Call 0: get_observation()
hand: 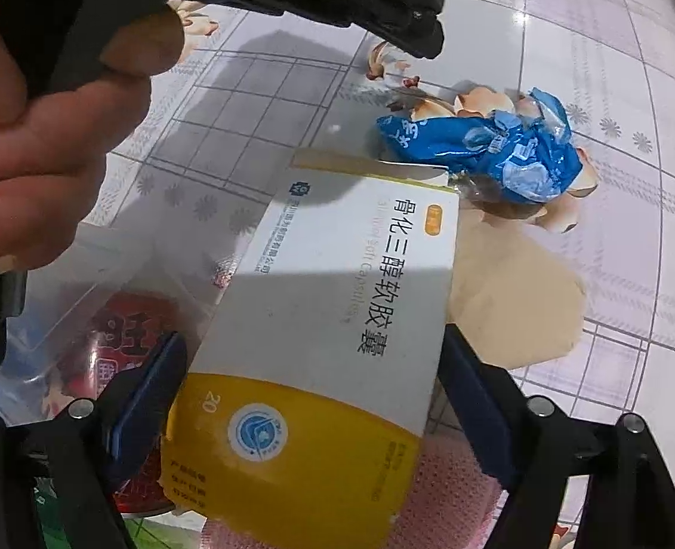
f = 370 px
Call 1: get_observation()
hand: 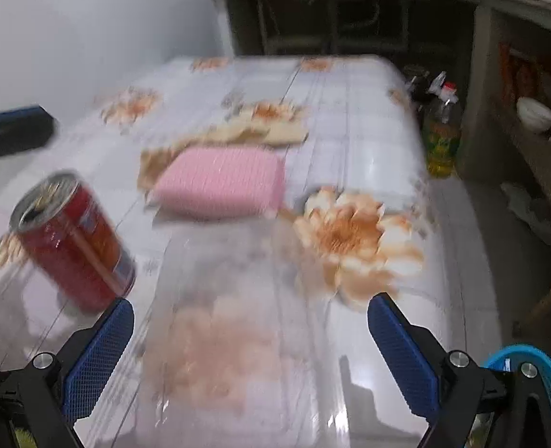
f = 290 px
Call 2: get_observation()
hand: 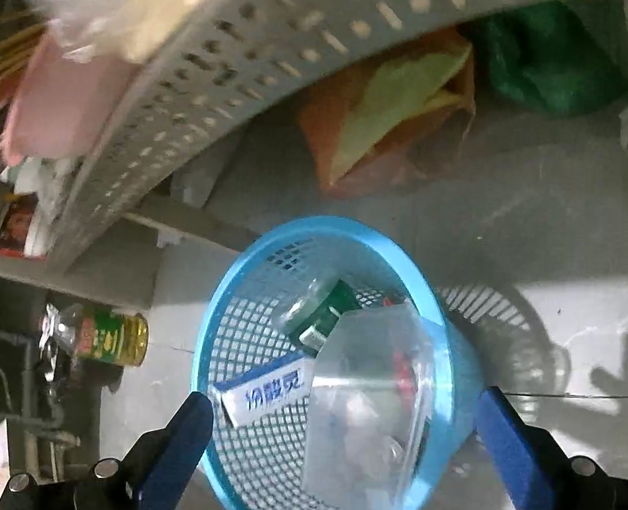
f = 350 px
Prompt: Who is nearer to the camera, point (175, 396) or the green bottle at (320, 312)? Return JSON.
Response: {"estimate": "green bottle at (320, 312)"}

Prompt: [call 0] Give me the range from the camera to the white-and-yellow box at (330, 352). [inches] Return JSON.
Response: {"estimate_in": 4.2}

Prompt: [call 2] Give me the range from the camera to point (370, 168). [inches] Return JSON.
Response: {"estimate_in": 15.8}

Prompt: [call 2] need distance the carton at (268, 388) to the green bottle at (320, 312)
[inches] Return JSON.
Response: {"estimate_in": 3.1}

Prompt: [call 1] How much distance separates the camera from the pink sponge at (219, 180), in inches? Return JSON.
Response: {"estimate_in": 9.2}

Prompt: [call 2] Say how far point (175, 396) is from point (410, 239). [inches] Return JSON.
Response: {"estimate_in": 26.1}

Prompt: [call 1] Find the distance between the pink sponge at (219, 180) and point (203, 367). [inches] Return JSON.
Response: {"estimate_in": 5.7}

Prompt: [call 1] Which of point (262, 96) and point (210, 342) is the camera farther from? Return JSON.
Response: {"estimate": "point (262, 96)"}

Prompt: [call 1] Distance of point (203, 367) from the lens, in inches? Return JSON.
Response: {"estimate_in": 6.1}

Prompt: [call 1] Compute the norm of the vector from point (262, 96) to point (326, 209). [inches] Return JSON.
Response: {"estimate_in": 11.2}

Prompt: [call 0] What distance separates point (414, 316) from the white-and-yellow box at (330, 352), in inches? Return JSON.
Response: {"estimate_in": 1.1}

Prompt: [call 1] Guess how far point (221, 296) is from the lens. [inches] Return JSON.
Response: {"estimate_in": 7.6}

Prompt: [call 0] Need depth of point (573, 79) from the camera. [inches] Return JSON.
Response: {"estimate_in": 7.1}

